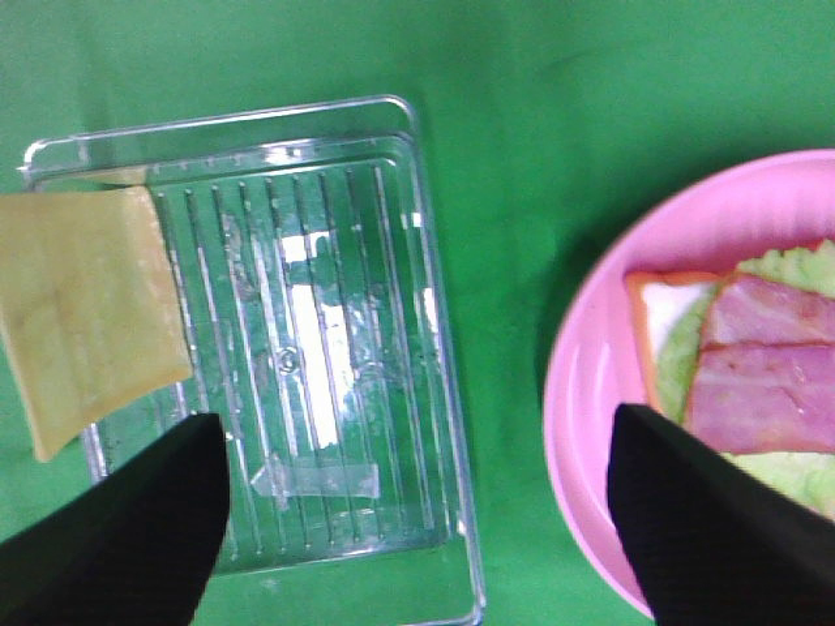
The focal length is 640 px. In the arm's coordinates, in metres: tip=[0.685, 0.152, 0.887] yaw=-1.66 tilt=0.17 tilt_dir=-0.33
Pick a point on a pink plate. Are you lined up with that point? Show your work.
Pink plate: pixel (761, 205)
Going straight down, the gripper lands at: (393, 288)
Error right in the image ≈ 0.149 m
Error up in the image ≈ 0.038 m
Image right, in the arm's axes = (cos(yaw), sin(yaw)) = (cos(-1.66), sin(-1.66)) = (-0.089, -0.996)
Image up, in the arm's axes = (-sin(yaw), cos(yaw)) = (0.996, -0.089)
Move = error right · image right + error up · image up = 0.149 · (-0.089, -0.996) + 0.038 · (0.996, -0.089) = (0.025, -0.152) m
Target = tip + move = (0.685, 0.152) + (0.025, -0.152) = (0.710, 0.000) m
Distance to move = √(0.025² + (-0.152)²) = 0.154 m
Lined up (within 0.02 m)? 0.154 ≥ 0.02, so no
